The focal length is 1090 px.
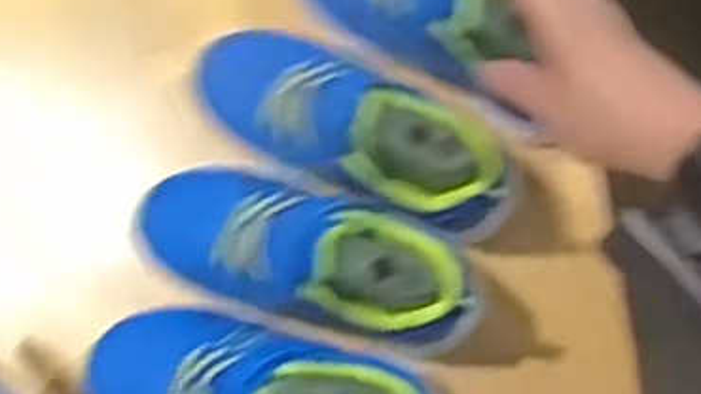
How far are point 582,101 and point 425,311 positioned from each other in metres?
0.130

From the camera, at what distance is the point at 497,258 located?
1.994ft

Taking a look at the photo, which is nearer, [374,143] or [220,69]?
[374,143]

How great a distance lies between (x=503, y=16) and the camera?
0.552m

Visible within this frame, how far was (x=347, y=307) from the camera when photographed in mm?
548

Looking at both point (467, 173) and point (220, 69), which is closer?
point (467, 173)

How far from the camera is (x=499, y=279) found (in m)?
0.604

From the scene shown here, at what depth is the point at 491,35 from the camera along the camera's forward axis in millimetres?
557

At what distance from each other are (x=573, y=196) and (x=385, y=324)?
142 mm

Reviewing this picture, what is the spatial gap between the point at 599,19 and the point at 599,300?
15.6 cm

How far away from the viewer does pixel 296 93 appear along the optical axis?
571 millimetres

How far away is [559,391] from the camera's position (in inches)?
23.09

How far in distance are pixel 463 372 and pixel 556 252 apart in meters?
0.088

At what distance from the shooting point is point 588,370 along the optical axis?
58.5cm

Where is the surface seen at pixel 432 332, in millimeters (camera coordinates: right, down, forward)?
(42, 69, 552)

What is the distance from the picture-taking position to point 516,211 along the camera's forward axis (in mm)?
625

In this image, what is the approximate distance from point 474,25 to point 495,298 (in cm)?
15.1

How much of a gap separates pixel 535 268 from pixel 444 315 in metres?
0.085

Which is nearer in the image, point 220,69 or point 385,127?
point 385,127

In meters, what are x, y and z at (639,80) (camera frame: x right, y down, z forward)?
(0.137, -0.055, 0.508)

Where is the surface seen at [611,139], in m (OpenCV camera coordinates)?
(0.125, -0.028, 0.515)
